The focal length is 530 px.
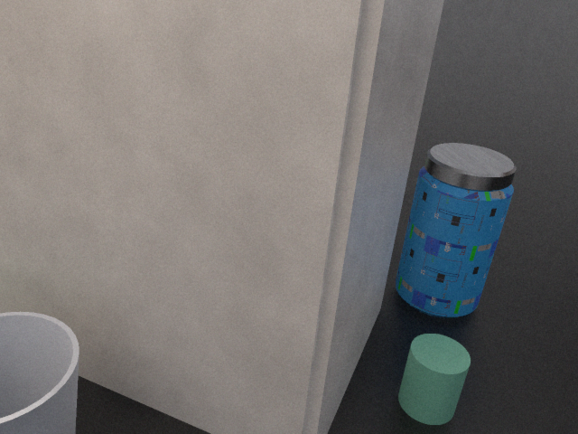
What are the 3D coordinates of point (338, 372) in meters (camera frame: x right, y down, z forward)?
(0.030, 0.096, 0.332)

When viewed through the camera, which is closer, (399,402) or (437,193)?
(399,402)

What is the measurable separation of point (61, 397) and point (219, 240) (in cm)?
10.9

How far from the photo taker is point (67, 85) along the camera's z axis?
271mm

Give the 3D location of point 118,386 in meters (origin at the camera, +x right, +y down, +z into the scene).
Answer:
(-0.118, 0.117, 0.364)

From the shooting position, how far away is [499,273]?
1.797ft

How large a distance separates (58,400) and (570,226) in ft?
1.983

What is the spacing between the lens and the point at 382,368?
413mm

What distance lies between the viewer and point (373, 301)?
41.3cm

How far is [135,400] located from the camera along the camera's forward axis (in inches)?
14.31

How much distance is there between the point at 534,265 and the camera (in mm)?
567

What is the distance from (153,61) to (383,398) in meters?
0.279

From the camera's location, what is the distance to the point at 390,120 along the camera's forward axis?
280 millimetres

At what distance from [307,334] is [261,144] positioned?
0.339 feet

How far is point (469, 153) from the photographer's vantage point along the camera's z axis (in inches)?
17.56
